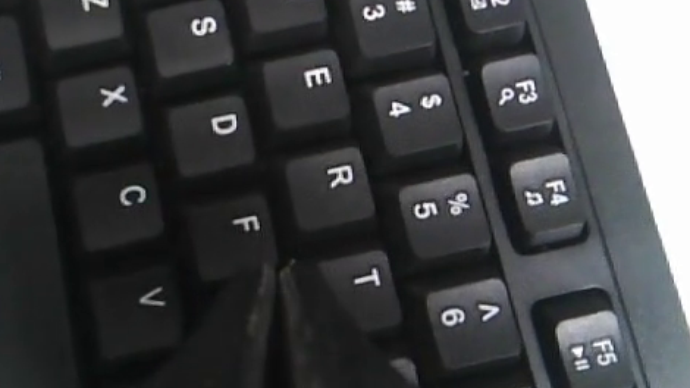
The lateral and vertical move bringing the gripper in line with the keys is 9 mm to the left and 49 mm up.
